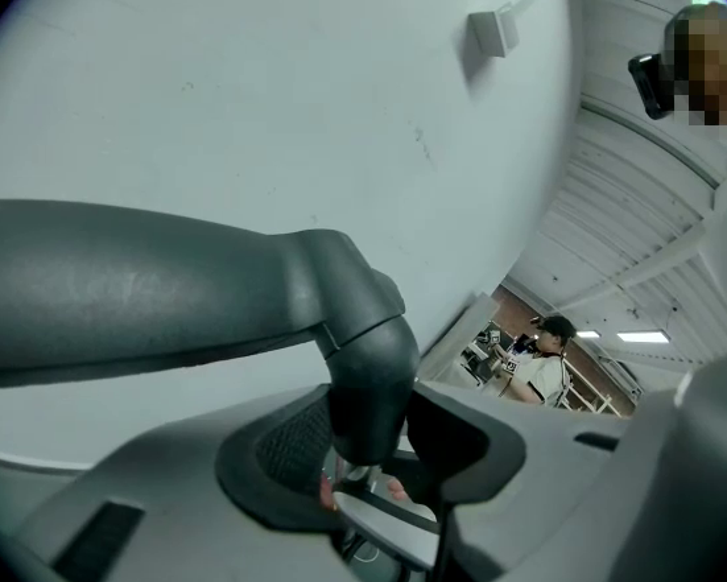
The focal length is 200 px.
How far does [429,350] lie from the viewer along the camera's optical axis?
1.177m

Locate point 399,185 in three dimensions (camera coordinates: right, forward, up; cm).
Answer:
(5.5, 28.9, 16.7)

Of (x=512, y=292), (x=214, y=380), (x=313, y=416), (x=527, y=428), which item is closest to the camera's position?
(x=527, y=428)

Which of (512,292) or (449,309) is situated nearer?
(449,309)

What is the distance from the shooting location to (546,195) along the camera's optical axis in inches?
42.13

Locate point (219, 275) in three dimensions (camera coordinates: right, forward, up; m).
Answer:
(-0.051, 0.063, 0.006)

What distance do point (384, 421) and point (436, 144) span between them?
1.232 ft

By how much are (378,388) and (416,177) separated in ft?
1.081

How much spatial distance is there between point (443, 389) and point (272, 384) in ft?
1.394

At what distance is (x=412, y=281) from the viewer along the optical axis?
0.510 meters

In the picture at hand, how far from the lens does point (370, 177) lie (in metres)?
0.251

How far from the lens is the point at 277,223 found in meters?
0.217

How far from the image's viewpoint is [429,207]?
36.8 cm

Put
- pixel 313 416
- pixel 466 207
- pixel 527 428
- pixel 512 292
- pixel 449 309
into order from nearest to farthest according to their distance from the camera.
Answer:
pixel 527 428
pixel 313 416
pixel 466 207
pixel 449 309
pixel 512 292

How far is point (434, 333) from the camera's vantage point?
1.000 meters

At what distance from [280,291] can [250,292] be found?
1.1 centimetres

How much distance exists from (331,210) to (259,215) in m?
0.092

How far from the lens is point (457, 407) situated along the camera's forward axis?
2.56 inches

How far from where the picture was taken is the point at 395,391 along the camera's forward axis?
0.260 ft

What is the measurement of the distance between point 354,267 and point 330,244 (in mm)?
14

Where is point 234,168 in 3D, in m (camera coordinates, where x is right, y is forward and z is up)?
(-0.123, 0.153, 0.116)

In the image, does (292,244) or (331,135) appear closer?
(292,244)

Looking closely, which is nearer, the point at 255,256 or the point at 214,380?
the point at 255,256
